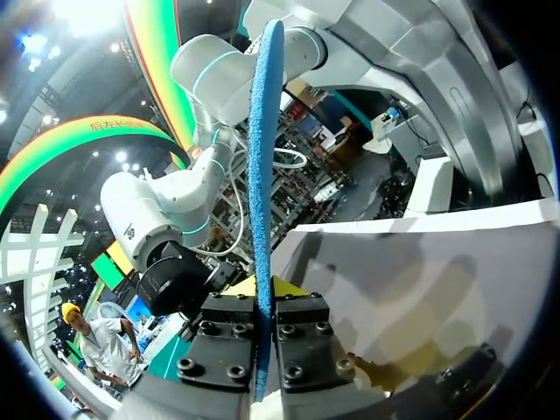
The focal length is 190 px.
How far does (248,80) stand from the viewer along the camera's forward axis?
23.4cm

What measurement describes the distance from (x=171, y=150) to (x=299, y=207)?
191.39 inches

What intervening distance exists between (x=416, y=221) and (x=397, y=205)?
4.139 ft

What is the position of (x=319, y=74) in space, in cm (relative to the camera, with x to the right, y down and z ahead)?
(11.7, -34.1, 36.8)

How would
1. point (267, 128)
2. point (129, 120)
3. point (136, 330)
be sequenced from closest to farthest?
point (267, 128)
point (129, 120)
point (136, 330)

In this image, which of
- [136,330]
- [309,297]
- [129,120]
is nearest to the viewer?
[309,297]

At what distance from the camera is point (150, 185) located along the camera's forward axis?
277 millimetres

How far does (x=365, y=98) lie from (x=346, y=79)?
0.73m

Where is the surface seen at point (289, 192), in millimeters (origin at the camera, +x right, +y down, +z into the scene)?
(208, -234, 2485)

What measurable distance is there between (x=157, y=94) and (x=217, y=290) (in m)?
5.15

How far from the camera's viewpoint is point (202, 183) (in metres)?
0.33

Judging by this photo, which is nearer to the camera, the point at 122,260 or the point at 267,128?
the point at 267,128

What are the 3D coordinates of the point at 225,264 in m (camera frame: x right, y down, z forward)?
(-0.057, 0.065, 0.207)

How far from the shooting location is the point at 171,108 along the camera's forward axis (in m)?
3.98

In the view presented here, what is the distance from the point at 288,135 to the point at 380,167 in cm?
138.1

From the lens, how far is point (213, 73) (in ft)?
0.72

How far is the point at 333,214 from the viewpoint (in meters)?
2.52

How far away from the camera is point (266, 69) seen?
0.05m

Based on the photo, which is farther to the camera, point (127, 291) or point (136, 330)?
point (127, 291)

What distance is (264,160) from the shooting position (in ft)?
0.22

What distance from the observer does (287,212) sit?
2.62m

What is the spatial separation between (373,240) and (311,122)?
16.237 feet

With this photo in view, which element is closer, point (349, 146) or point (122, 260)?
point (349, 146)
